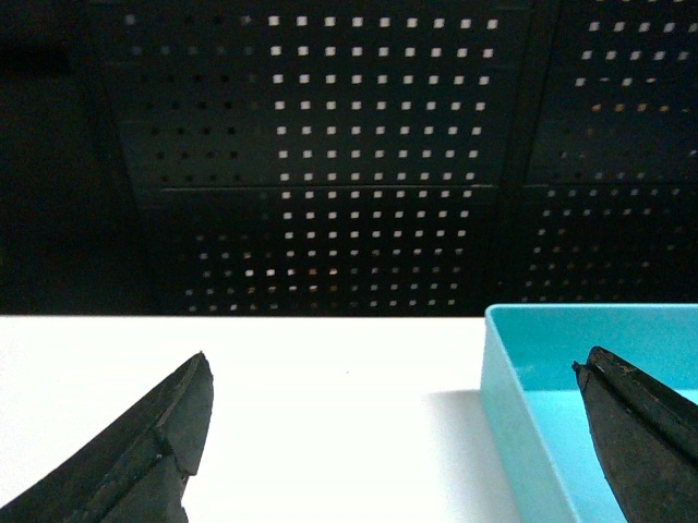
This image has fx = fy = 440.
Question: I need the actual distance from the spot at pixel <375, 213> to the spot at pixel <346, 363>, not the on-screen one. (Unit: centimeters) Round it. Answer in JSON.
Answer: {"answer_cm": 33}

Question: I need the actual distance from the spot at pixel <385, 37> to the spot at pixel <400, 140>, not the on-screen one. (Unit: centimeters) Round it. Answer in JSON.
Answer: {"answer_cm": 14}

Question: I need the actual distance from the spot at pixel <237, 80> to the spot at pixel <625, 277>, not the on-screen one. (Unit: centimeters) Round it. Answer in JSON.
Answer: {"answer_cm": 77}

Question: Depth estimate for the spot at pixel <237, 80>, please. (Unit: centimeters) Round it. Answer in JSON.
Answer: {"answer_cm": 62}

Question: checking depth order, the spot at pixel <375, 213> or the spot at pixel <346, 363> nearer the camera? Answer in JSON.
Answer: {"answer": "spot at pixel <346, 363>"}

